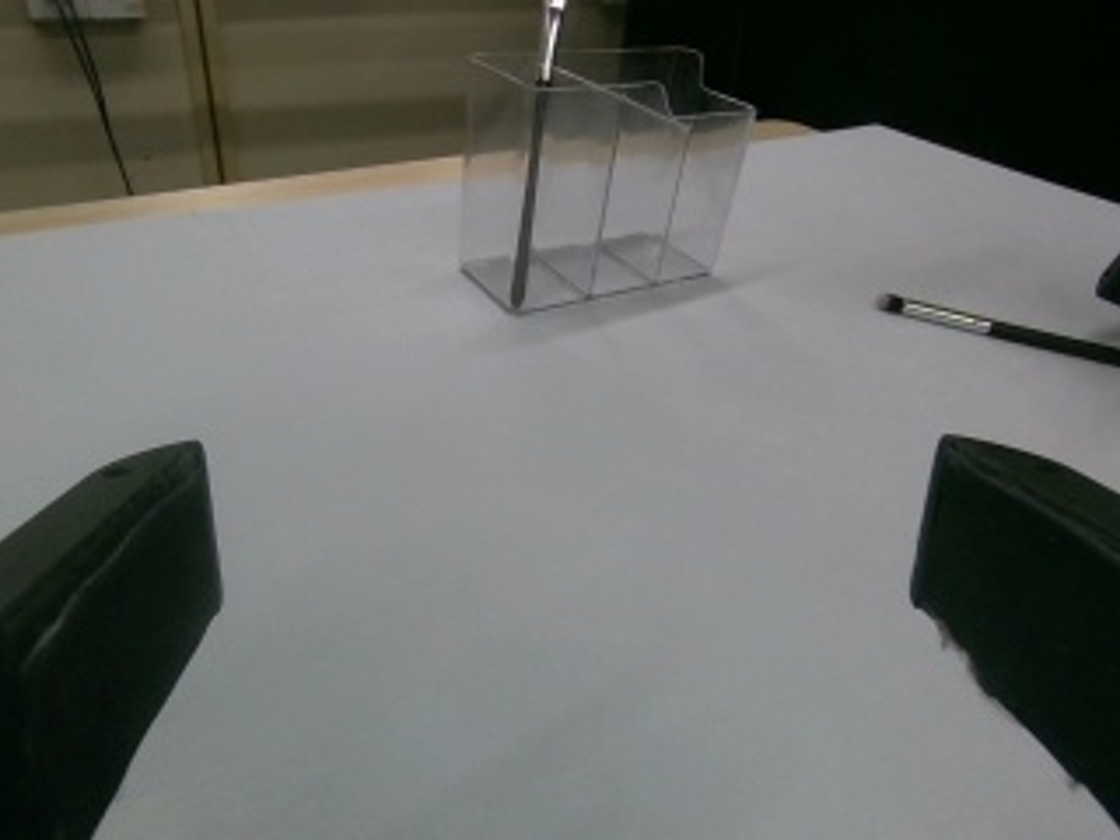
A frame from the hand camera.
Q1. Width across the holder, please. Measure in meters. Format: JSON
A1. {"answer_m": 0.132}

Q2. Find the depth of the holder. Measure in meters. Format: JSON
A2. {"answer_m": 0.330}

Q3. At what distance from the camera does the pen near 894,306 appear (meters)? Format: JSON
A3. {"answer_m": 0.383}

